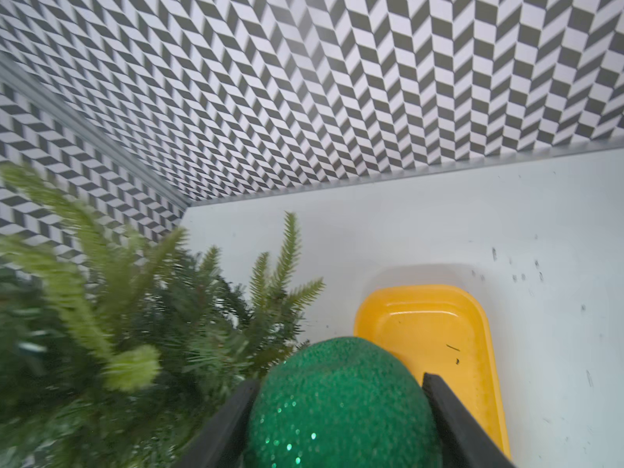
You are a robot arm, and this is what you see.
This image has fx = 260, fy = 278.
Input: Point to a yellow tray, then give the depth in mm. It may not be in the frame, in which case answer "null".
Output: (430,319), 374 millimetres
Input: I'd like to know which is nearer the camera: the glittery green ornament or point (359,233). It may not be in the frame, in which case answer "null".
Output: the glittery green ornament
